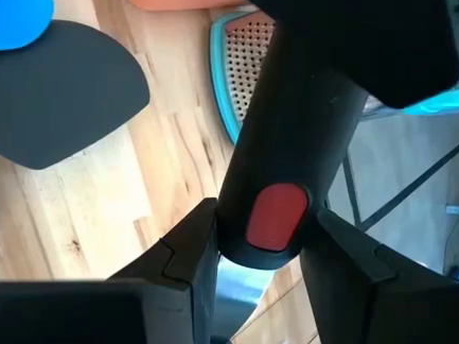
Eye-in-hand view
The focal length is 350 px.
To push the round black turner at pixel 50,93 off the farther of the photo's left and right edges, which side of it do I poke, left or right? left
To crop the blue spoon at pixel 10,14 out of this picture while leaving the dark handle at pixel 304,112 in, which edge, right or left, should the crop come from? left
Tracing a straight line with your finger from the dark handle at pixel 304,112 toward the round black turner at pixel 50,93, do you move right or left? left
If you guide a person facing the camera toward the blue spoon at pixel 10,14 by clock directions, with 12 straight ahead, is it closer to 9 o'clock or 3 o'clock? 3 o'clock
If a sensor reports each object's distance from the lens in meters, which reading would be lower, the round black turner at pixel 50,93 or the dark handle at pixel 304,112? the dark handle
